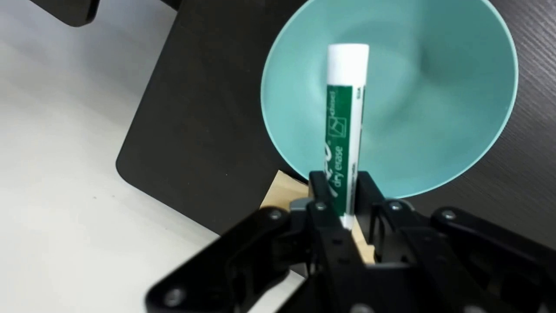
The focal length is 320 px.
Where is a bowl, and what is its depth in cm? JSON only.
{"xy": [441, 90], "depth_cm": 26.2}
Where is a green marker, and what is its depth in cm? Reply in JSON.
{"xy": [348, 54], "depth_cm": 13.2}
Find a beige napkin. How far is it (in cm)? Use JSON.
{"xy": [286, 190], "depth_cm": 36.4}
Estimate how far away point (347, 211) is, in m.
0.157
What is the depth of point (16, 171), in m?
0.495
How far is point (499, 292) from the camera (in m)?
0.102
